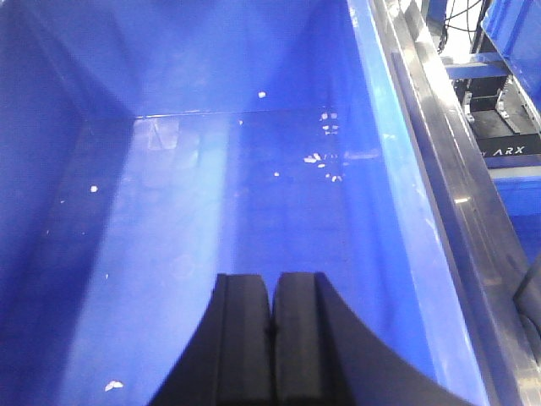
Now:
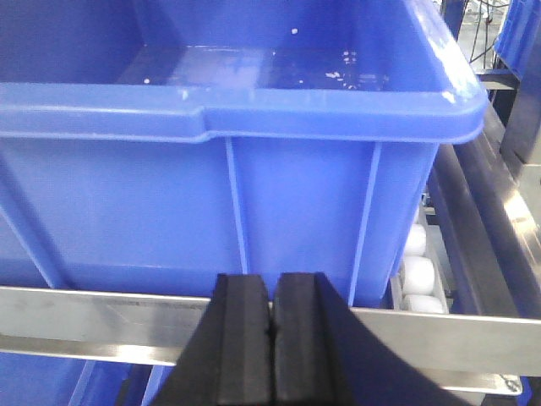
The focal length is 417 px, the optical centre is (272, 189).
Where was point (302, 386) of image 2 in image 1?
on the gripper
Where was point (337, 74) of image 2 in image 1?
[318, 158]
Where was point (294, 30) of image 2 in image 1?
[261, 94]
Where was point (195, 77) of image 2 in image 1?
[151, 174]
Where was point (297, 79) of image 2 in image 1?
[272, 169]
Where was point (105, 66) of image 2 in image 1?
[38, 187]
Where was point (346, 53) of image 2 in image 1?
[324, 116]
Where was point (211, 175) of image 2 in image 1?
out of view
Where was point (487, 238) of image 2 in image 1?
out of view
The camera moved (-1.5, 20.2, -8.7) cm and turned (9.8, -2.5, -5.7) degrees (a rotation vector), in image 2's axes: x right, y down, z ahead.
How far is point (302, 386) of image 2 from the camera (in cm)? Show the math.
In image 1: it moves with the camera, so can't triangulate
Depth by eye ≈ 7.6 cm
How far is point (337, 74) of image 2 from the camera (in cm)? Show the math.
In image 1: (318, 158)
Lens distortion: small
Without the rotation = (318, 158) rotated by (-9.8, 2.5, 5.7) degrees = (336, 235)
Disparity in y = 235 - 74 = 161 px
Pixels from centre = 235 - 189 = 46 px
Depth = (focal length * move down - pixels from centre * move ahead) / disparity = (417 * 20.2 - 46 * (-8.7)) / 161 = (8423.4 - (-400.2)) / 161 = 8823.6 / 161 = 54.8 cm
